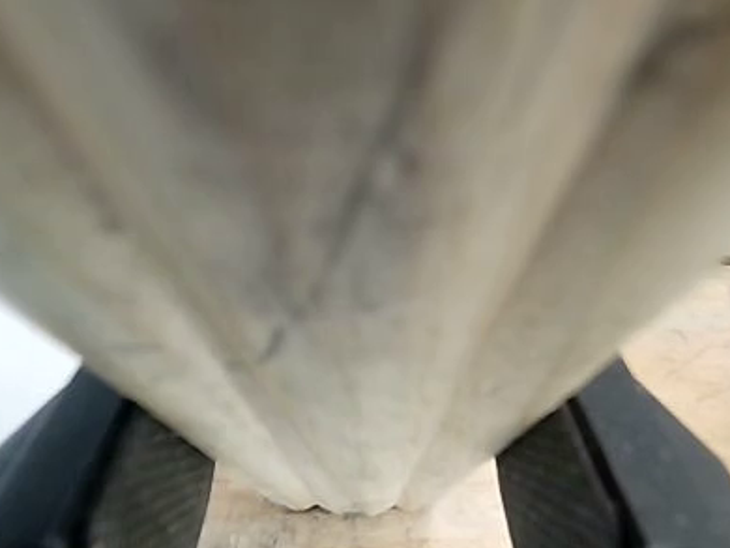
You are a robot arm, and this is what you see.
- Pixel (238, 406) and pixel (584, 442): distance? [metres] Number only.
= 0.039
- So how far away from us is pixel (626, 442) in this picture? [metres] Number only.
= 0.062
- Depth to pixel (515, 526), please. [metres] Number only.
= 0.076
